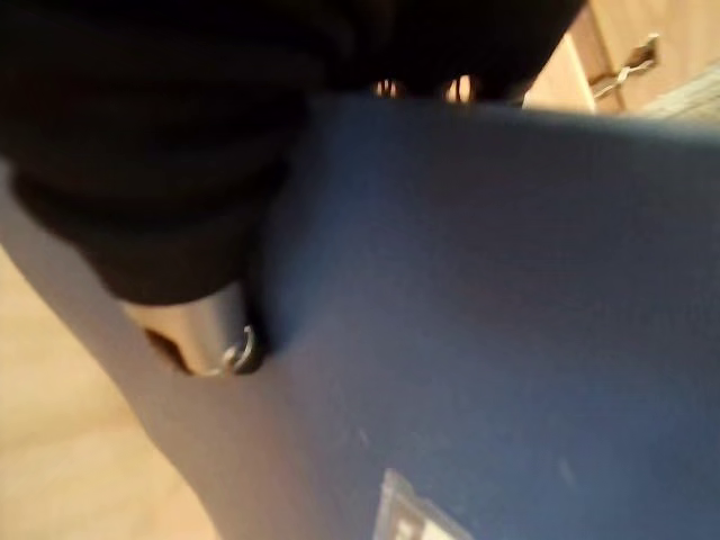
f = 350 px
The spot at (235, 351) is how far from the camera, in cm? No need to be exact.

Approximately 9 centimetres.

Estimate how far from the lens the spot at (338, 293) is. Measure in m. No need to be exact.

Roughly 0.07 metres from the viewpoint.

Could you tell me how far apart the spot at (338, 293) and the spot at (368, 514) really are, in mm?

Straight line: 56 millimetres.

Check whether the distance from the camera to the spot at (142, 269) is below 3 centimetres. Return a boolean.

false

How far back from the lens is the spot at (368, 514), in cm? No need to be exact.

Around 9 centimetres.

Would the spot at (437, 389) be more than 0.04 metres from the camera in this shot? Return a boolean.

true

